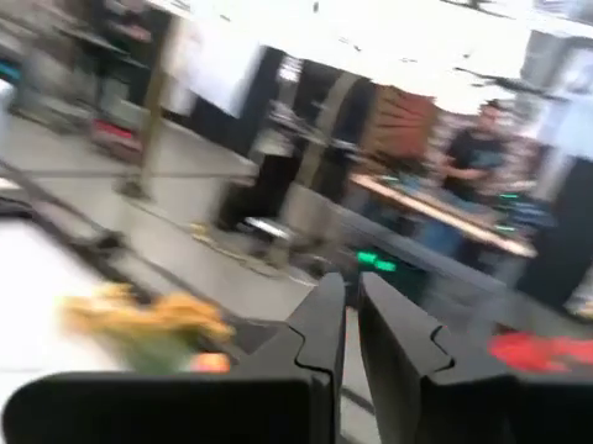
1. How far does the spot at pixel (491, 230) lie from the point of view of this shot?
Depth: 263.2 cm.
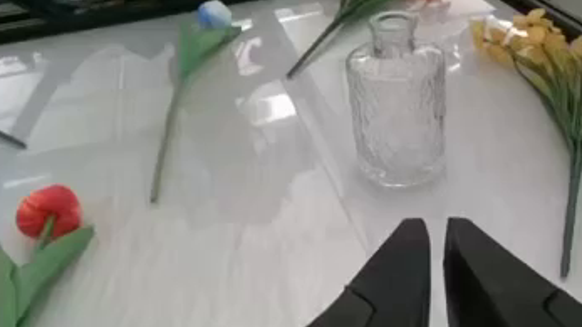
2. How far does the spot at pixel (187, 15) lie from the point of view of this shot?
Depth: 69.7 cm.
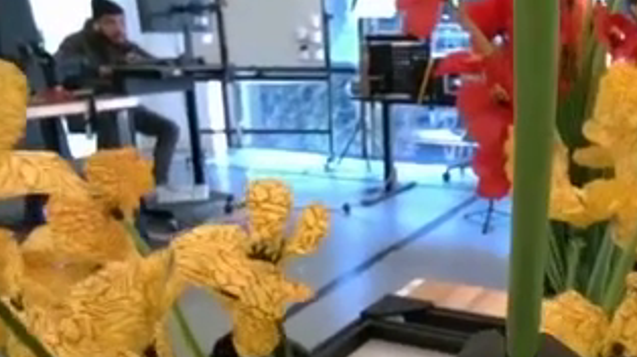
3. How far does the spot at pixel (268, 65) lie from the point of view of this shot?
Depth: 427.7 cm.
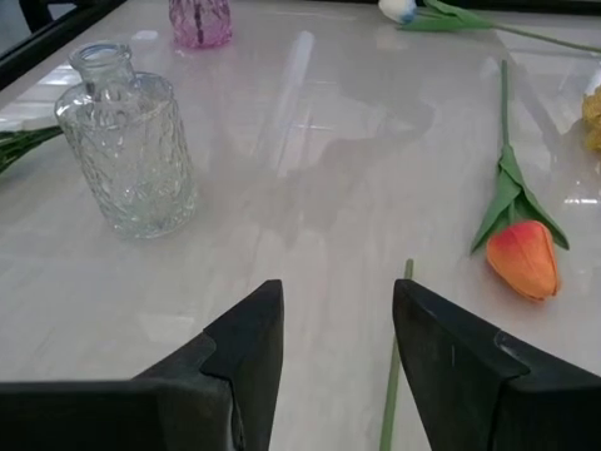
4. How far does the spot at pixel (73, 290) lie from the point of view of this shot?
Depth: 23.2 cm.
